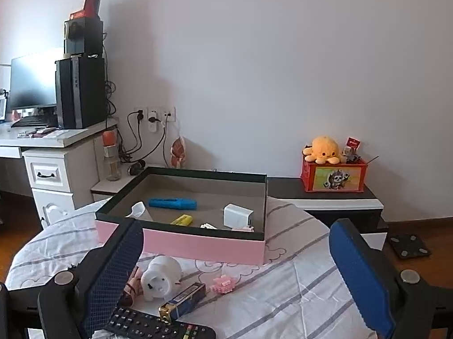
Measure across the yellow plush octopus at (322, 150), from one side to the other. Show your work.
Physical size ~ 14.2 cm
Edges: (322, 136), (322, 164)
Size in pixels = 164 - 136 = 28 px
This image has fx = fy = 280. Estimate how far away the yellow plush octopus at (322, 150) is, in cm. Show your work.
Distance = focal length * physical size / size in pixels = 280 * 14.2 / 28 = 142.0 cm
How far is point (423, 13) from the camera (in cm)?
125.0
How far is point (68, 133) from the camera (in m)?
1.15
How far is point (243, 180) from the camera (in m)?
0.60
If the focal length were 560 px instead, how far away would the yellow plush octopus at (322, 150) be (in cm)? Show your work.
Distance = focal length * physical size / size in pixels = 560 * 14.2 / 28 = 284.0 cm
